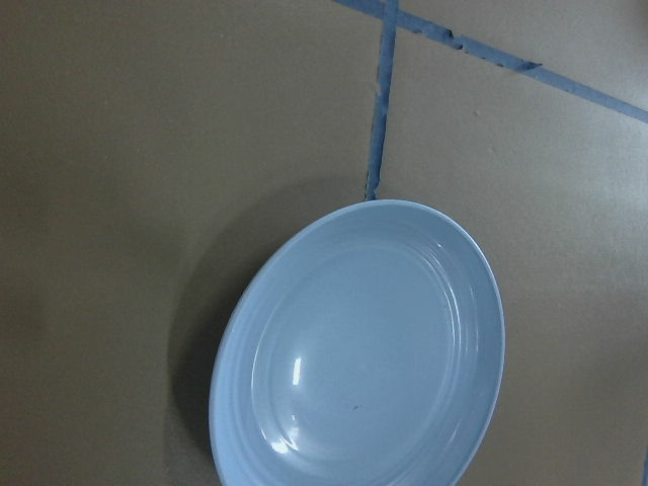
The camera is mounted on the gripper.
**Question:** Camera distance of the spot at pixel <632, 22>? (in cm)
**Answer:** 39.9

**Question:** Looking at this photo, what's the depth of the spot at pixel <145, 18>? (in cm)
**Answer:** 20.7

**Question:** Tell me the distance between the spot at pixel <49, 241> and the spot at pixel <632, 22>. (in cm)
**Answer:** 46.9

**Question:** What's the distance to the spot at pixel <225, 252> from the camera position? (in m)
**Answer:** 0.236

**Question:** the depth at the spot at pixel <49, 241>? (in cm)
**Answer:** 19.7

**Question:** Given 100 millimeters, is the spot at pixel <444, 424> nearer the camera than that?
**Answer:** nope

